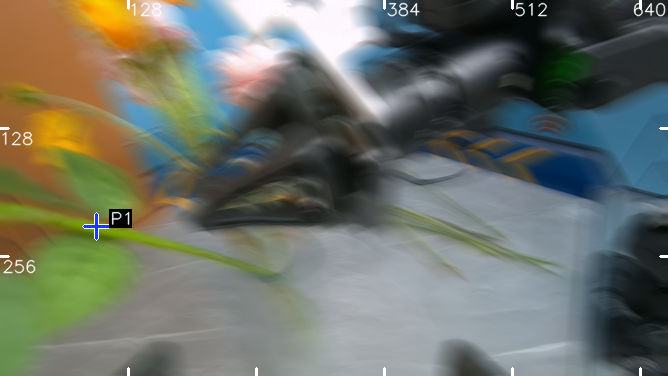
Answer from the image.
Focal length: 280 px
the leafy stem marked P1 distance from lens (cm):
12.5
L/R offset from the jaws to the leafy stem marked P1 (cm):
left 9.5
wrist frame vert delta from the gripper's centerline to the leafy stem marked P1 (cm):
up 2.0
